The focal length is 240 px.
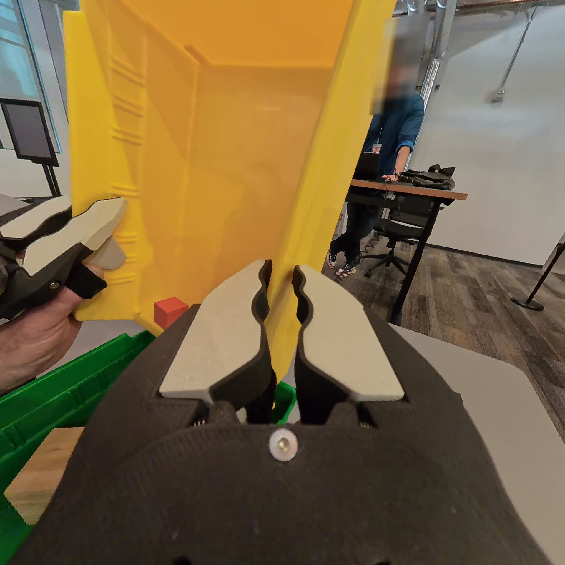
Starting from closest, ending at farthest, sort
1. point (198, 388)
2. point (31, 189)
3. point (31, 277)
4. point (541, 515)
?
point (198, 388)
point (31, 277)
point (541, 515)
point (31, 189)

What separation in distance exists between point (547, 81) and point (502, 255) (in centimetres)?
214.9

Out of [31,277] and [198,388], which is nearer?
[198,388]

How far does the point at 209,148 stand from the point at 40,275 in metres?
0.176

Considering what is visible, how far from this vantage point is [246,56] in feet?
0.639

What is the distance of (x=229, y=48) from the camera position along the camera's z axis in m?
0.195

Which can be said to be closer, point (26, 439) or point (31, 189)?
point (26, 439)

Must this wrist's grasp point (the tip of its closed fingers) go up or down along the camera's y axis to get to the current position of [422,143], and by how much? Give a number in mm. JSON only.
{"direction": "up", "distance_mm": 2076}

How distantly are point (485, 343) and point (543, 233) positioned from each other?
294.7cm

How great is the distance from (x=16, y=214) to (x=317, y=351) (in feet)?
0.934

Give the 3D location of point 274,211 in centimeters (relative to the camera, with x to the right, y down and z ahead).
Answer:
(-0.7, -6.2, 20.9)

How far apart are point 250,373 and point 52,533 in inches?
1.76

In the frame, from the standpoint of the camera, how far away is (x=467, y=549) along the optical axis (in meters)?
0.038

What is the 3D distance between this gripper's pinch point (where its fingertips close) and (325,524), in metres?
0.116

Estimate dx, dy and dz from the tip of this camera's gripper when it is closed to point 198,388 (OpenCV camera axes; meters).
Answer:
(-0.023, 0.038, -0.080)

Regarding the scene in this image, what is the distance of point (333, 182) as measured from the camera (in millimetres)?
141

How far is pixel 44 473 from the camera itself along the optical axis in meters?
0.192

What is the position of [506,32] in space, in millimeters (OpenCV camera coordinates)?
(2701, -3013, 2854)

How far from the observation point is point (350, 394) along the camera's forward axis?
0.063 metres

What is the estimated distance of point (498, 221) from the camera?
3478 mm

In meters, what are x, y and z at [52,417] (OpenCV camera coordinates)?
(-0.224, 0.132, 0.231)

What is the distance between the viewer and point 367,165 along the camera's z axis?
1539 millimetres

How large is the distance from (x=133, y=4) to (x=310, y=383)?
0.931 ft

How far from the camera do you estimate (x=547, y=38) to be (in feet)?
8.998

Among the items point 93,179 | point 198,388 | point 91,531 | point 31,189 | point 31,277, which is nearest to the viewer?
point 91,531

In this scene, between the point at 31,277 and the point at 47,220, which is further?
the point at 47,220

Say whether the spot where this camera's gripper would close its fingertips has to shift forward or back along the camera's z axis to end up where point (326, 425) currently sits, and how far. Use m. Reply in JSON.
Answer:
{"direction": "back", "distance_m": 0.088}
